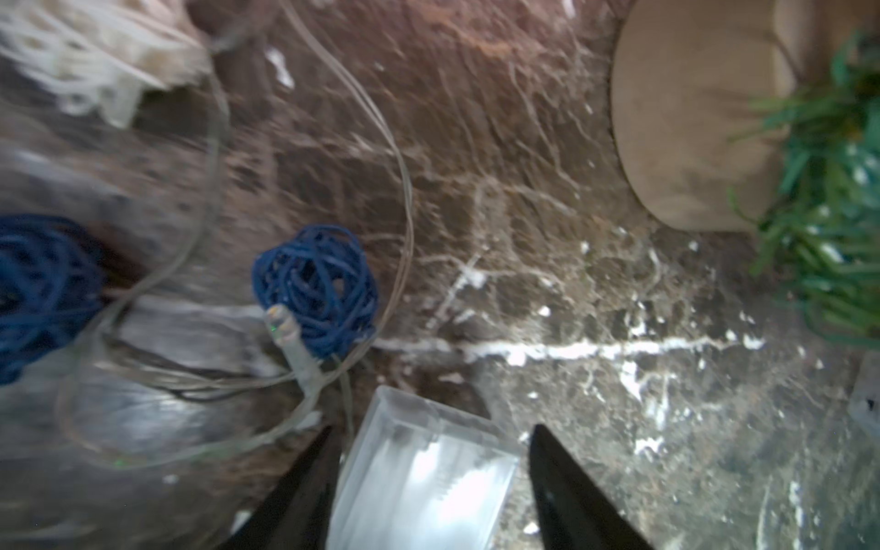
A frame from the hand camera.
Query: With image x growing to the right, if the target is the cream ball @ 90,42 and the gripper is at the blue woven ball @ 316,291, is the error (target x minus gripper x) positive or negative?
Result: Negative.
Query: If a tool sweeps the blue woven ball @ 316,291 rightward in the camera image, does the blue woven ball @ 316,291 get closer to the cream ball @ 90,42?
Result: No.
